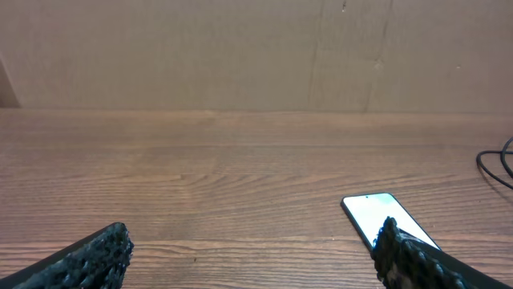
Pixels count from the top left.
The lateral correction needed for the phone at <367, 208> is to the right.
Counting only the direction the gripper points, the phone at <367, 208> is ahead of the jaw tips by 19.8 cm.
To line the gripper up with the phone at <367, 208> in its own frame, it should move 14.5 cm right and 15.1 cm down.
